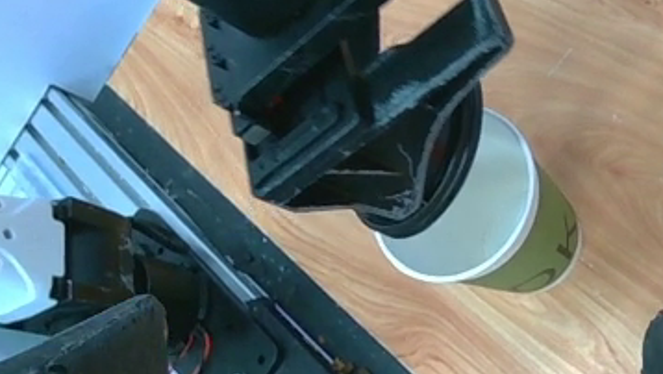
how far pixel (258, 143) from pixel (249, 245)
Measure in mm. Roughly 347mm
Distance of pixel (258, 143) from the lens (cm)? Roughly 27.6cm
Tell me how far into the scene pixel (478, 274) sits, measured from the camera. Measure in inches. Roughly 14.2in
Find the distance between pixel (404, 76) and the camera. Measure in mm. Roughly 247mm
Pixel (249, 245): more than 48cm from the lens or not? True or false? True
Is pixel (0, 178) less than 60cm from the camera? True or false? False
